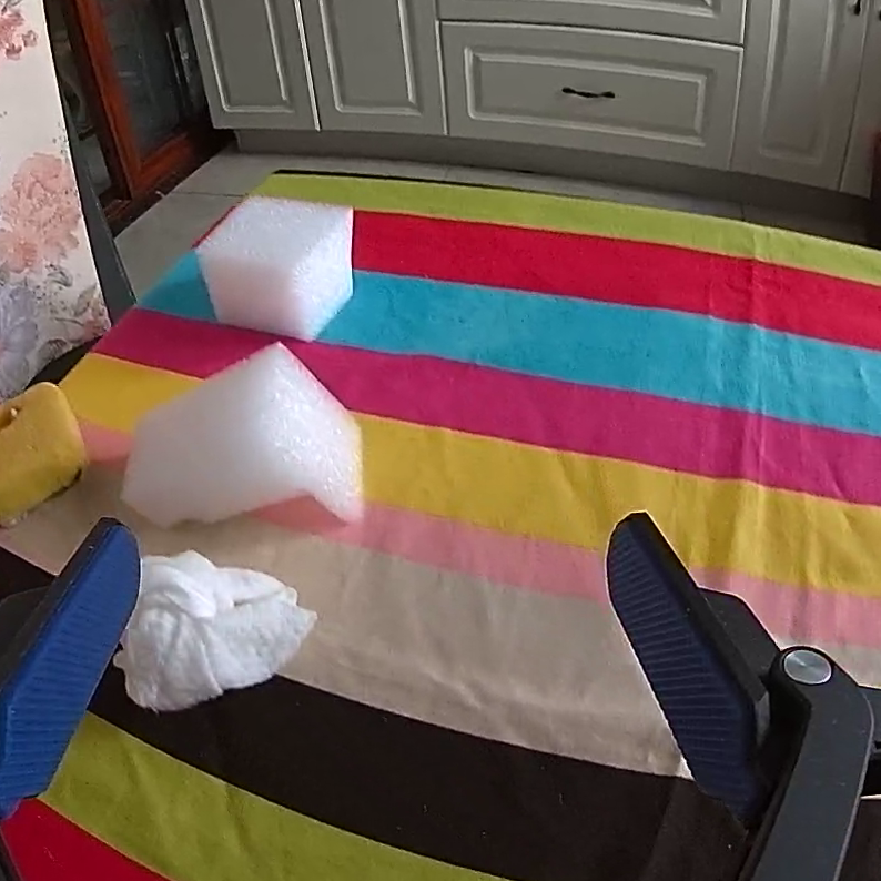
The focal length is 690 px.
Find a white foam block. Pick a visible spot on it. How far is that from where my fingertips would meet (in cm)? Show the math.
Where the fingertips would meet: pixel (378, 539), depth ≈ 12.9 cm
White foam block: pixel (261, 436), depth ≈ 24.4 cm
Ahead = object depth − fingertip depth = 24.4 − 12.9 = 11.5 cm
Right of the fingertips ≈ -4.1 cm
Down from the fingertips ≈ -0.5 cm
Distance = √(ahead² + right² + down²) = √(11.5² + (-4.1)² + (-0.5)²) = 12.2 cm
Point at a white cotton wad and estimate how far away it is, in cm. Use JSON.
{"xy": [205, 631], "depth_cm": 19.9}
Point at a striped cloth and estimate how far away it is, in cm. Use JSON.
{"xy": [446, 837], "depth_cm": 17.3}
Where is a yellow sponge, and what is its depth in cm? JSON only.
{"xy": [21, 451], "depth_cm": 28.5}
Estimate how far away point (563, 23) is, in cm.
142.7
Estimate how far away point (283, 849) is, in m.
0.17
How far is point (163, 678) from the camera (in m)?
0.19
